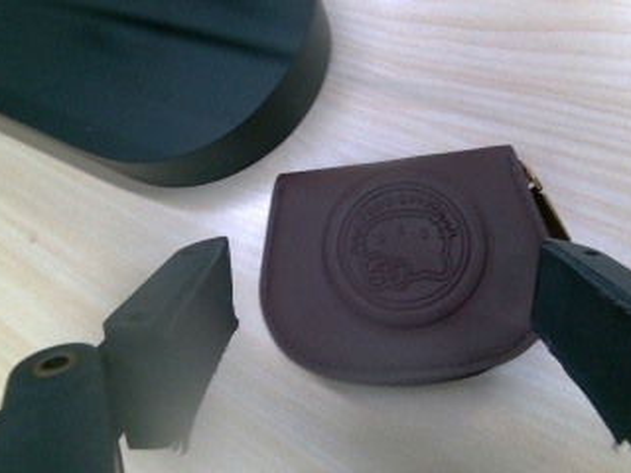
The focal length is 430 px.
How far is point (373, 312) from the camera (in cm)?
15.4
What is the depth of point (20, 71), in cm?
27.5
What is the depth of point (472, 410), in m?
0.162
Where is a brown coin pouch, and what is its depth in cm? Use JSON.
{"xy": [405, 239], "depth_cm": 16.0}
